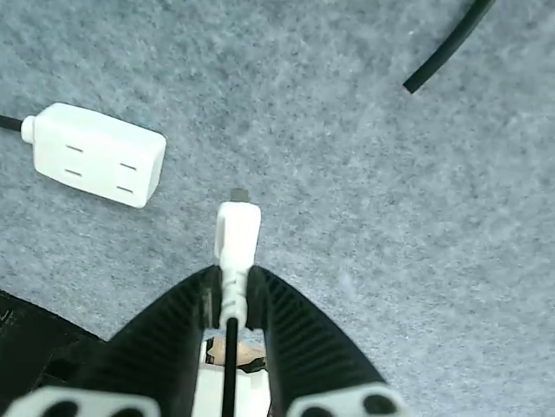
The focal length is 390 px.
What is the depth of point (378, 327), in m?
0.245
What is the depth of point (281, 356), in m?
0.092
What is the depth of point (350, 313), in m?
0.239
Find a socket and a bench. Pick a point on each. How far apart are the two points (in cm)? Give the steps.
Socket: at (96, 156), depth ~ 16.5 cm
Bench: at (416, 218), depth ~ 19.7 cm
Gap in the image plane ~ 14.8 cm
Depth gap = 19.7 - 16.5 = 3.2 cm
Distance = sqrt(gap in the image plane**2 + depth gap**2) = sqrt(14.8**2 + 3.2**2) = 15.1 cm
